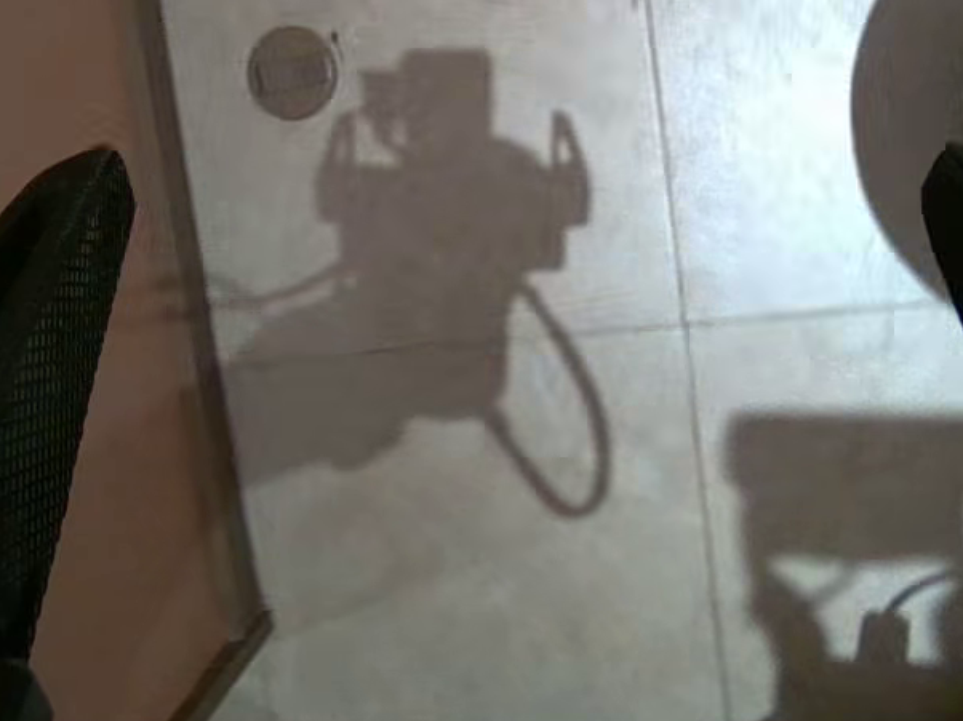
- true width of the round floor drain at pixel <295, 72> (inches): 2
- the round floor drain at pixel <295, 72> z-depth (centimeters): 66
